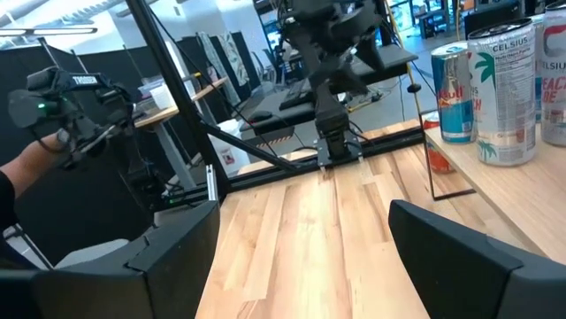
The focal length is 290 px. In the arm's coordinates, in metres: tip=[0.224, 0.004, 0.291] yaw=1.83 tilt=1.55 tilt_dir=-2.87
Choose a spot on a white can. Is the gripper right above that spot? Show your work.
White can: at (553, 65)
Spot straight below the gripper: below the image
Offset right in the image ≈ 0.281 m
Offset up in the image ≈ 0.228 m
Image right, in the arm's axes = (cos(yaw), sin(yaw)) = (cos(1.83), sin(1.83)) = (-0.256, 0.967)
Image up, in the arm's axes = (-sin(yaw), cos(yaw)) = (-0.967, -0.256)
Move = offset right × image right + offset up × image up = 0.281 × (-0.256, 0.967) + 0.228 × (-0.967, -0.256) = (-0.292, 0.213) m
New position = tip + move = (0.224, 0.004) + (-0.292, 0.213) = (-0.068, 0.217) m
Length of the move = √((-0.292)² + 0.213²) = 0.361 m
Lined up (within 0.02 m)? 0.361 ≥ 0.02, so no
